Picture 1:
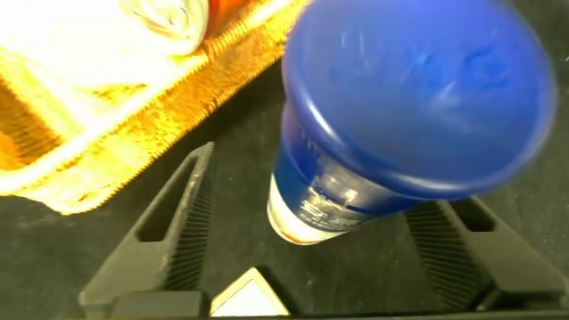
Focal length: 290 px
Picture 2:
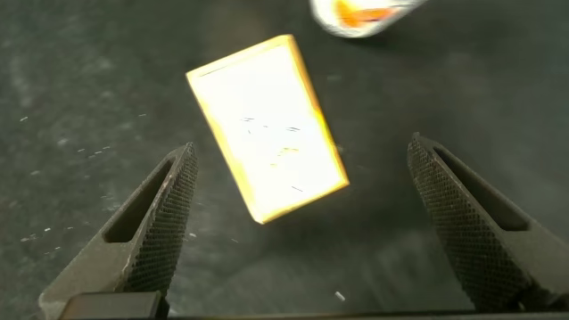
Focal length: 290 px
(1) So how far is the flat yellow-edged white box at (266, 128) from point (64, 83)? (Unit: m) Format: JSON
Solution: {"estimate_m": 0.12}
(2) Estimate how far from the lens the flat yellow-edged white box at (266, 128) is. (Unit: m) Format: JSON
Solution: {"estimate_m": 0.17}
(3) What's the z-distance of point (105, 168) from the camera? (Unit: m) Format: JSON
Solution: {"estimate_m": 0.17}
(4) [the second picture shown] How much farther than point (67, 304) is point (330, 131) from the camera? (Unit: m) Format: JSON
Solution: {"estimate_m": 0.14}
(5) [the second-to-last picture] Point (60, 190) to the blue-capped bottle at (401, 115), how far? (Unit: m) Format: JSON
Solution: {"estimate_m": 0.19}
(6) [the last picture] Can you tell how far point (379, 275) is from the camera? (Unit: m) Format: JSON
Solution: {"estimate_m": 0.21}
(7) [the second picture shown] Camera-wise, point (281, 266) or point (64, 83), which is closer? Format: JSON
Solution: {"estimate": "point (64, 83)"}
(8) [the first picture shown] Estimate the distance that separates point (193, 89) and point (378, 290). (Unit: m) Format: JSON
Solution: {"estimate_m": 0.19}
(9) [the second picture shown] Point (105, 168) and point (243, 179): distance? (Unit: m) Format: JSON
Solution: {"estimate_m": 0.08}
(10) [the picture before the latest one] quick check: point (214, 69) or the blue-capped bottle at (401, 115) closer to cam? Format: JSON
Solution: {"estimate": "blue-capped bottle at (401, 115)"}
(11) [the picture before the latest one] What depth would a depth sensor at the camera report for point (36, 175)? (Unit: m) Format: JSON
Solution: {"estimate_m": 0.14}
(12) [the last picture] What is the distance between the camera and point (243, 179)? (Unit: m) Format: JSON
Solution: {"estimate_m": 0.17}
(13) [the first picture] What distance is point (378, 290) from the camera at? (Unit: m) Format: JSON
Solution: {"estimate_m": 0.20}
